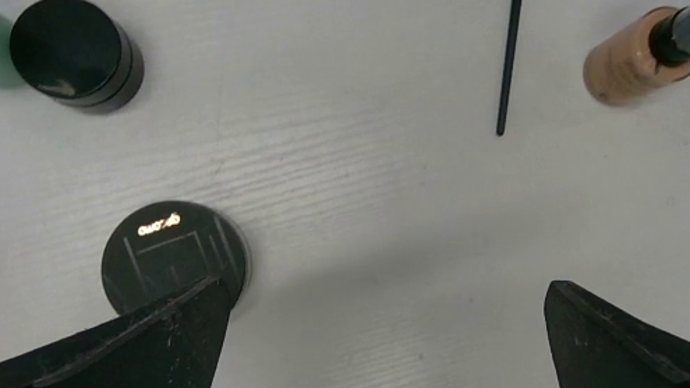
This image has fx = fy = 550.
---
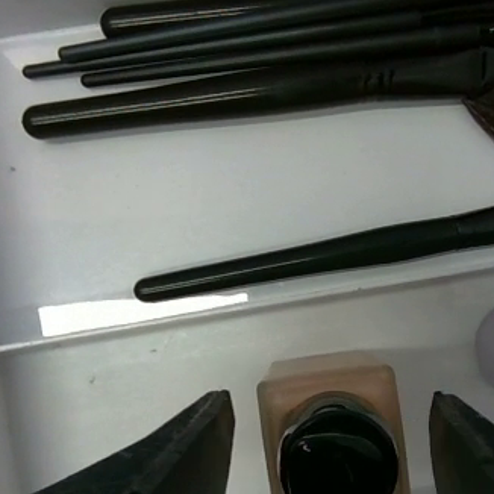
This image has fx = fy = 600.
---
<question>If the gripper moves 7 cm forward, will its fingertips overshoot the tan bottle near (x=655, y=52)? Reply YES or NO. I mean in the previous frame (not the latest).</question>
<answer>NO</answer>
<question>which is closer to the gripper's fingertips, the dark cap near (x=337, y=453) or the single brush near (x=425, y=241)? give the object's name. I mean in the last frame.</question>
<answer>dark cap</answer>
